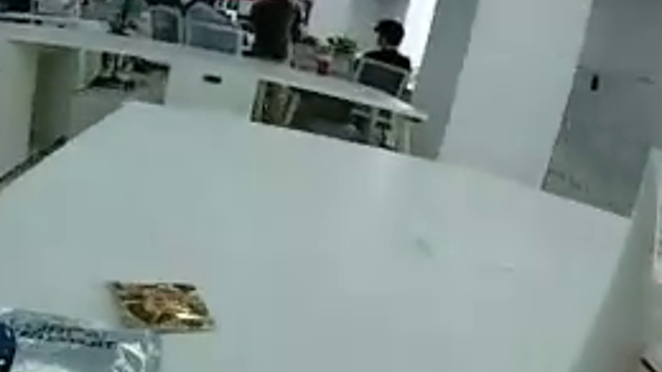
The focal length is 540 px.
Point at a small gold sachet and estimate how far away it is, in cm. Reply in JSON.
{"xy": [164, 307], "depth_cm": 35.1}
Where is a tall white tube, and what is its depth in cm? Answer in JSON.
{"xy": [619, 322], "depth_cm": 24.7}
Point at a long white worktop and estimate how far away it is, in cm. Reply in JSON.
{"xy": [273, 233], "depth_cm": 52.3}
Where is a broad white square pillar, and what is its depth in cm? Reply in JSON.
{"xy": [507, 3], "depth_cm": 243.8}
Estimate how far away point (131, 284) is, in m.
0.372
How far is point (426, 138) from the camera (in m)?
2.915
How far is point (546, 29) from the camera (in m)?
2.476
